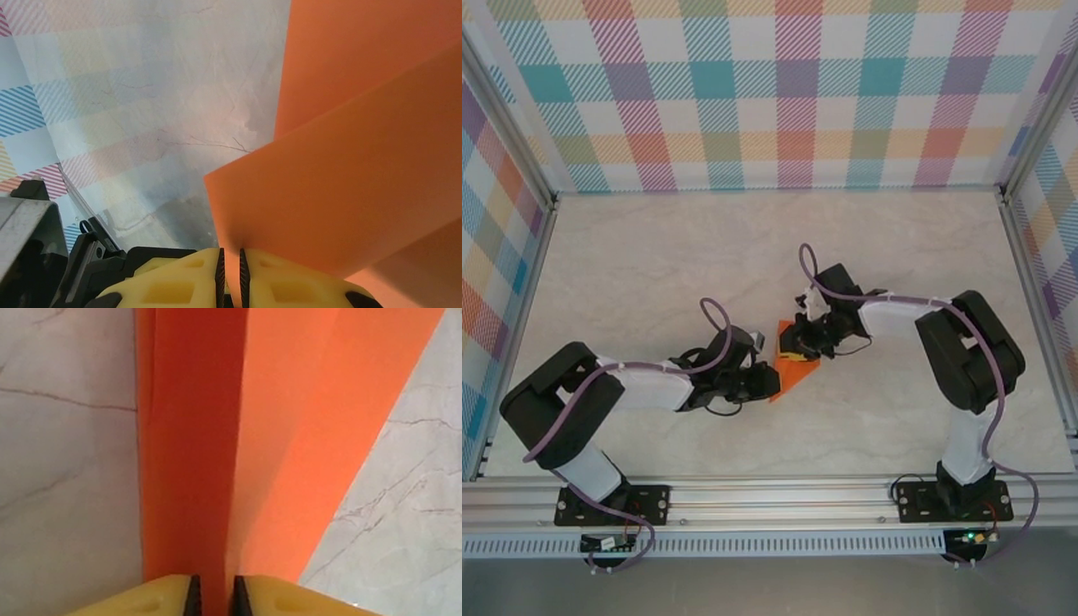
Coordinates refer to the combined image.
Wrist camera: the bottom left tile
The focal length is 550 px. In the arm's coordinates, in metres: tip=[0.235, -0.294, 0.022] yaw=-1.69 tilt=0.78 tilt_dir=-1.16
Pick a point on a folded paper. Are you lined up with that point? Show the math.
Folded paper: at (201, 367)
Spot straight below the gripper: (218, 603)
Gap right in the picture ≈ -0.003 m
Gap up in the picture ≈ 0.040 m
Picture right, in the arm's axes = (cos(yaw), sin(yaw)) = (cos(-1.69), sin(-1.69)) = (-0.119, -0.993)
Picture up, in the arm's axes = (-sin(yaw), cos(yaw)) = (0.993, -0.119)
Move = gap right * picture right + gap up * picture up = -0.003 * (-0.119, -0.993) + 0.040 * (0.993, -0.119) = (0.040, -0.002) m
Goal = tip + move = (0.235, -0.294) + (0.040, -0.002) = (0.275, -0.296) m
Length of the move = sqrt(0.040^2 + (-0.002)^2) = 0.040 m
Lined up (within 0.02 m)? 0.040 >= 0.02, so no
